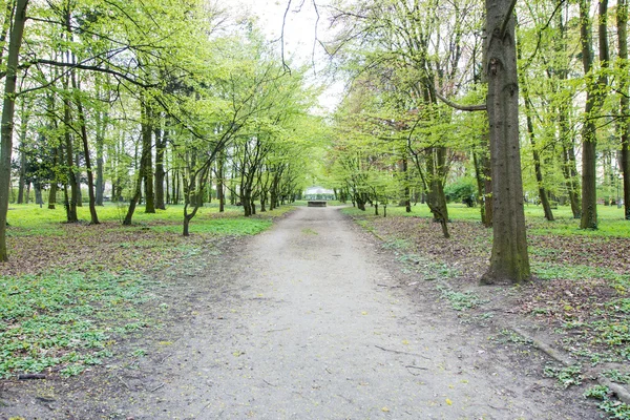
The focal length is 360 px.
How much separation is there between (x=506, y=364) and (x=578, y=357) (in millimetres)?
615

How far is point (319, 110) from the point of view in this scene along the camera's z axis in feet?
68.4

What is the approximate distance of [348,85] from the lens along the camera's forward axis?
446 inches

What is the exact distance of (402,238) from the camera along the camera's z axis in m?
11.4

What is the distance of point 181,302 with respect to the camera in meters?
5.33

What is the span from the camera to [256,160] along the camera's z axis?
68.2 feet

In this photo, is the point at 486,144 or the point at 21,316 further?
the point at 486,144

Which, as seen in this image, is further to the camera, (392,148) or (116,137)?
(116,137)

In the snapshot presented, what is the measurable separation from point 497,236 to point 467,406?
11.8 feet

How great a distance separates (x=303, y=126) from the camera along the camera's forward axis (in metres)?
20.1

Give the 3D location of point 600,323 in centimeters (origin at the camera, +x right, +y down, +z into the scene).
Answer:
(303, 121, 384)

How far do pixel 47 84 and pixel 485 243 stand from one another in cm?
1109

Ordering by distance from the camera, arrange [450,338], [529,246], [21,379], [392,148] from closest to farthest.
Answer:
1. [21,379]
2. [450,338]
3. [529,246]
4. [392,148]

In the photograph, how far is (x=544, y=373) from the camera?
10.4 feet

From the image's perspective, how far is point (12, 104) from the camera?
24.5ft

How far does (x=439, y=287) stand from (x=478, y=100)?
20.7 ft

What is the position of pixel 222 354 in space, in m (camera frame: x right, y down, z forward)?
(-0.93, 1.44, 3.61)

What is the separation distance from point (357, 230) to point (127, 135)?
1222cm

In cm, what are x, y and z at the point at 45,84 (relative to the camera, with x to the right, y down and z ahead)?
(-633, -295, 848)

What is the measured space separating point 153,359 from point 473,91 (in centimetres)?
1007

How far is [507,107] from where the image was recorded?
550 centimetres

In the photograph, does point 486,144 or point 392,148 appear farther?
point 392,148

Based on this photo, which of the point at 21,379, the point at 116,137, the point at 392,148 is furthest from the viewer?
the point at 116,137
